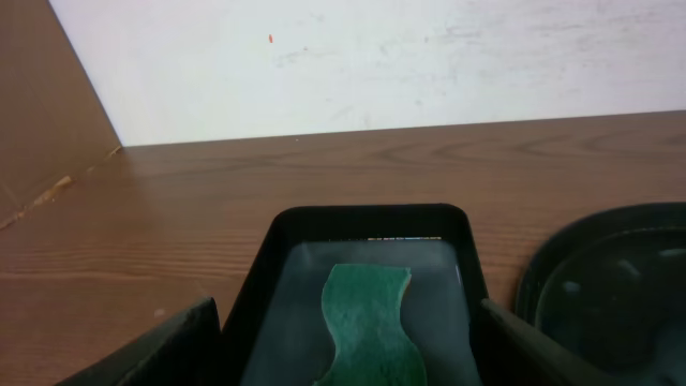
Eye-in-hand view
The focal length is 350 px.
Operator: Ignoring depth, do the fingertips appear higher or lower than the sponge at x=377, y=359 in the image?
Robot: higher
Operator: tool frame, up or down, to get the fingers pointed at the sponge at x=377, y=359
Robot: down
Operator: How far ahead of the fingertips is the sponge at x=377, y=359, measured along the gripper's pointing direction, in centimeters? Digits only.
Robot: 8.1
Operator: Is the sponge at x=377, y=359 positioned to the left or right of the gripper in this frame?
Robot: right
